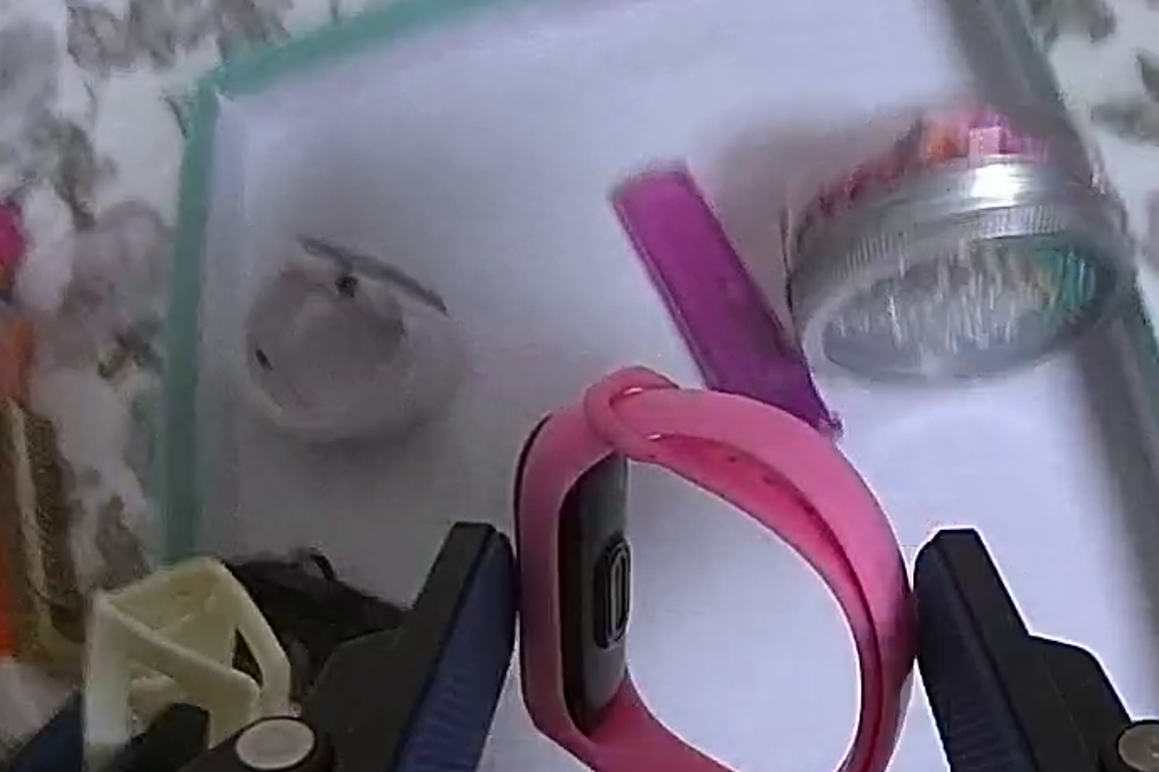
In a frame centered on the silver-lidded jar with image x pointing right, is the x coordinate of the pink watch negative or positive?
negative

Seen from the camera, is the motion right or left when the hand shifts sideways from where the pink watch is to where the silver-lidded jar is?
right

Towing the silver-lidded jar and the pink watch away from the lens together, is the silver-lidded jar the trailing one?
no

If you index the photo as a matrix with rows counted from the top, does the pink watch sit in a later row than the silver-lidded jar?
yes

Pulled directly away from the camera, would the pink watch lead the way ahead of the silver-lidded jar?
no

